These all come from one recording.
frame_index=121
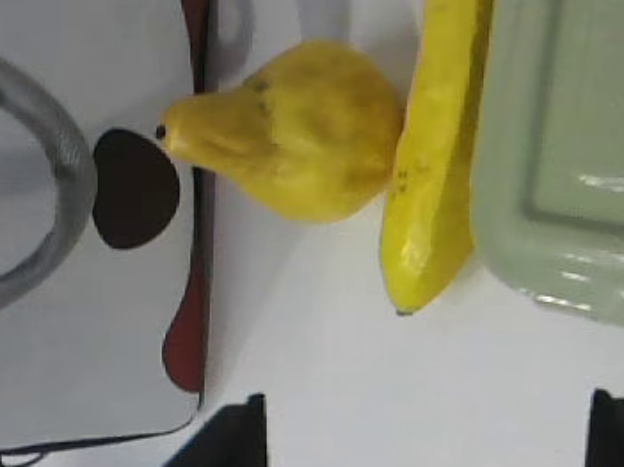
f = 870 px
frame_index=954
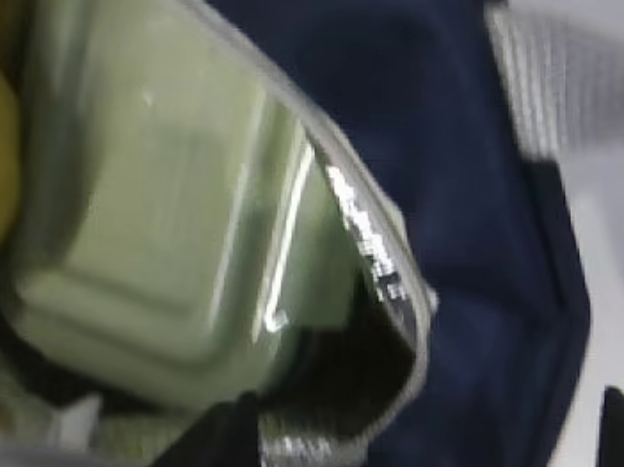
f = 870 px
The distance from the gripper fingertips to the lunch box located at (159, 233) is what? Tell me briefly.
Close to 11.9 cm.
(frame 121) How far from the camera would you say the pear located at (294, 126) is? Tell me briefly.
Looks like 31.5 cm.
